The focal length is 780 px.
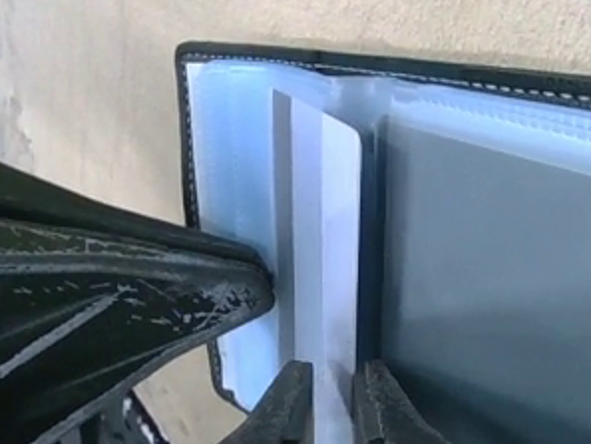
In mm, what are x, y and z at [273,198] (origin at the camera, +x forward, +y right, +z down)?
(181, -5, -5)

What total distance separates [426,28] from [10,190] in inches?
3.72

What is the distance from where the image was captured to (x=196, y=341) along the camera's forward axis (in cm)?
18.6

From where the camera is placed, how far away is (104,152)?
12.23 inches

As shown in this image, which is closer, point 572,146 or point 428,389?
point 572,146

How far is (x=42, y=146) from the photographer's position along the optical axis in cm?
39.1

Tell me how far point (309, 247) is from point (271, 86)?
3.7cm

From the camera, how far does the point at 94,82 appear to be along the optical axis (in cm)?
30.5

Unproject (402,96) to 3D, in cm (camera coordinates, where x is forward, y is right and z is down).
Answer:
(14.2, 1.9, -2.2)

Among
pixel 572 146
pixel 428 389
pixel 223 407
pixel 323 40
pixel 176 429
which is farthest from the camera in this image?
pixel 176 429

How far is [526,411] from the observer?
0.125m

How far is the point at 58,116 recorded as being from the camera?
355 millimetres

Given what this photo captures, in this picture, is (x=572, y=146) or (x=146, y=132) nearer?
(x=572, y=146)

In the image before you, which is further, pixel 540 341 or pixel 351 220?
pixel 351 220

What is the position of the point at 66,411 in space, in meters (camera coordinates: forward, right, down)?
(0.185, -0.054, 0.045)

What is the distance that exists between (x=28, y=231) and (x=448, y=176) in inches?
3.45

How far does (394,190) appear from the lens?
0.479 feet

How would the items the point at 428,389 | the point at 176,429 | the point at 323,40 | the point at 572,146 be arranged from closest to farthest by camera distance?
the point at 572,146 < the point at 428,389 < the point at 323,40 < the point at 176,429

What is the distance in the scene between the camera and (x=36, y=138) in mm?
399

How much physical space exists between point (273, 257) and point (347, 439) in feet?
0.150

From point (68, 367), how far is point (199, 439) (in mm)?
107

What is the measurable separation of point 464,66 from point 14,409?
12.8 cm

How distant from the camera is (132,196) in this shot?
29.2 centimetres
